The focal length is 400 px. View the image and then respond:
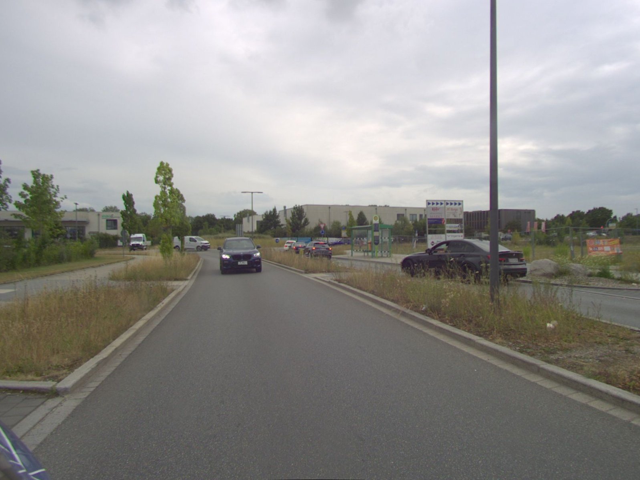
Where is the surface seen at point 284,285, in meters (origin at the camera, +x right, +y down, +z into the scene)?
(-1.17, 1.46, 13.21)

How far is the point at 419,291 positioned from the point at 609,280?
9118mm

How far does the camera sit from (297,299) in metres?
9.91

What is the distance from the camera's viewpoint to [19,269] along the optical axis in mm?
21443

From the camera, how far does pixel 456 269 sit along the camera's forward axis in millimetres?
8947

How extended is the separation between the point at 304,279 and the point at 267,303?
5800mm

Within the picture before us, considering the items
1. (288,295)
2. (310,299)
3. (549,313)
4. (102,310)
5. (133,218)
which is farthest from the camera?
(133,218)

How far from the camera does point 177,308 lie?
359 inches

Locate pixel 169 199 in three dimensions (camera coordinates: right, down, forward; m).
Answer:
(-8.66, -2.29, 22.97)

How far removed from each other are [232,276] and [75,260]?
1909 centimetres

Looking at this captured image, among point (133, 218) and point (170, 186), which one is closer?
point (170, 186)

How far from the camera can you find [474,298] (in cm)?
724

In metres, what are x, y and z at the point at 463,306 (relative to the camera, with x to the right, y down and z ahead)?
(2.38, 1.08, 6.66)

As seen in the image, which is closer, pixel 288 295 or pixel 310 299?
pixel 310 299

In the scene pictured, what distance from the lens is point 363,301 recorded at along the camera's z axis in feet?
30.0

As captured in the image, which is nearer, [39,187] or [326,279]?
[326,279]

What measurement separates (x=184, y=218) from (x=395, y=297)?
2895cm

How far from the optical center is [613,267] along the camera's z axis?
43.9 ft

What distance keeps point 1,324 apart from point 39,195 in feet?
83.0

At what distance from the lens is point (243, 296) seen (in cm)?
1069

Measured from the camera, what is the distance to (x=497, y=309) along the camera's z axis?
5.96 metres

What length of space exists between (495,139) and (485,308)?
2769 millimetres

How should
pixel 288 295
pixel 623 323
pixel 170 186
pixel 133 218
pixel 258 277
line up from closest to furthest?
1. pixel 623 323
2. pixel 288 295
3. pixel 258 277
4. pixel 170 186
5. pixel 133 218
